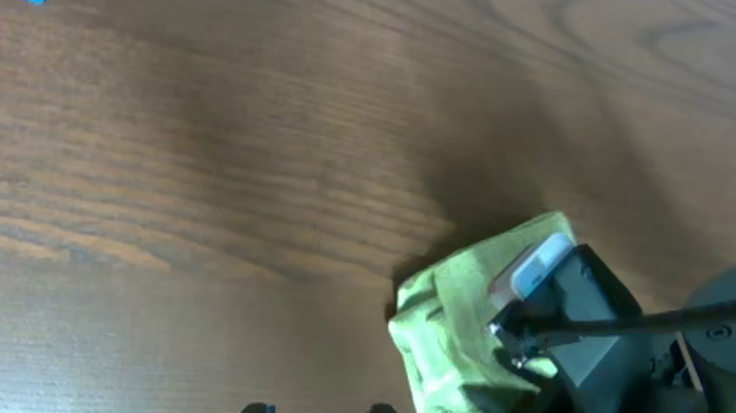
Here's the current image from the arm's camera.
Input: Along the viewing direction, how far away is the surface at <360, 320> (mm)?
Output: 395 mm.
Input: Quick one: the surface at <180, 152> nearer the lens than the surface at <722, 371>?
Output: No.
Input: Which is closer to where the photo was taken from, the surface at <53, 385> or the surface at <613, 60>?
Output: The surface at <53, 385>.
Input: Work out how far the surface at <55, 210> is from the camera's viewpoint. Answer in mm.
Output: 323 mm.
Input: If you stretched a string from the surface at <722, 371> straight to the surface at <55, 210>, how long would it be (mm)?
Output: 327 mm.
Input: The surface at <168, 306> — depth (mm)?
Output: 343 mm.
